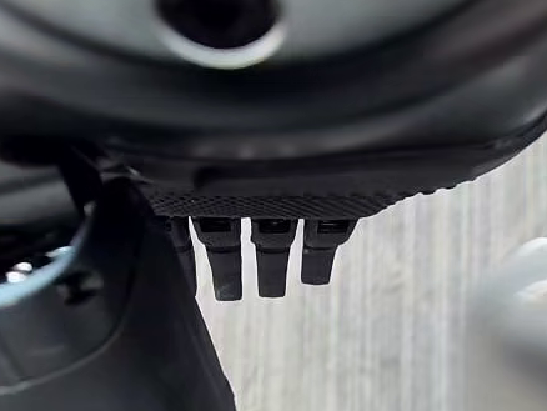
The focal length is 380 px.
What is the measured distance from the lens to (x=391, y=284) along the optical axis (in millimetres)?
554

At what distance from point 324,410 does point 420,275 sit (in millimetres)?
260

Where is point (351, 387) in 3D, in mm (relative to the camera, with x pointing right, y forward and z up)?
(120, 552, -280)

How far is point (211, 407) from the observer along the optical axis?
0.07 metres

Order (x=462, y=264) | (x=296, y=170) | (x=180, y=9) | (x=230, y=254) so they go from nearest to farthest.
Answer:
(x=180, y=9), (x=296, y=170), (x=230, y=254), (x=462, y=264)

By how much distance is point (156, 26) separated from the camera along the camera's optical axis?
0.05 metres

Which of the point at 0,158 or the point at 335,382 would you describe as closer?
the point at 0,158

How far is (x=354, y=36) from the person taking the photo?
0.162 ft

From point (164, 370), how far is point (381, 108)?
0.173 feet

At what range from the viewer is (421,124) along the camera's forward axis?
0.06 meters

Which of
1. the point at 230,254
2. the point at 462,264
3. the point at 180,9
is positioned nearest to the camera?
the point at 180,9

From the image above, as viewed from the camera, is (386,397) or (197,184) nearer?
(197,184)

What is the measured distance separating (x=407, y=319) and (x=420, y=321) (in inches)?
0.68

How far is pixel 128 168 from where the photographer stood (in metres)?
0.06

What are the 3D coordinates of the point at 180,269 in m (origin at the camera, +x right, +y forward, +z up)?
(-0.017, 0.068, -0.012)

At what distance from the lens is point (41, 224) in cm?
5.4

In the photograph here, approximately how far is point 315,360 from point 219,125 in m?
0.60

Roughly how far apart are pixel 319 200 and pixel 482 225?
0.49 m

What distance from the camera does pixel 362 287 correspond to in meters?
0.58

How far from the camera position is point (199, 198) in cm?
8.1

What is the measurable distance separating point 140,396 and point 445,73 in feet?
0.21

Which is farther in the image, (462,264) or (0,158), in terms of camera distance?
(462,264)

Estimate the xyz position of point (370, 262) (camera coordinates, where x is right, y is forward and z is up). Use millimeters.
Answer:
(149, 578, -90)
